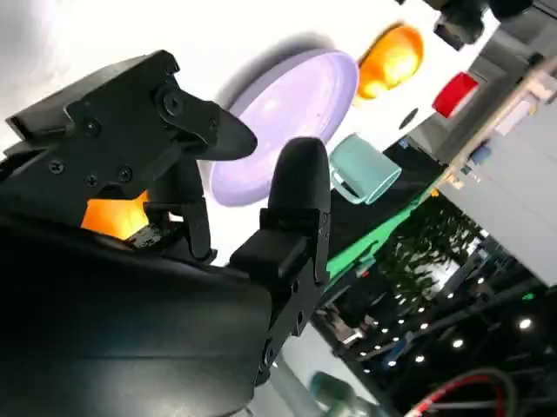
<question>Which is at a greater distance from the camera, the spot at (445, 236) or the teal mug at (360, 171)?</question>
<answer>the spot at (445, 236)</answer>
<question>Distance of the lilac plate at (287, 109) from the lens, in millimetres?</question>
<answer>344 mm</answer>
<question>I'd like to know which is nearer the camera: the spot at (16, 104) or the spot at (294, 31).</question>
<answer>the spot at (16, 104)</answer>
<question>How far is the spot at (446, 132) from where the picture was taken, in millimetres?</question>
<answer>2357 mm</answer>
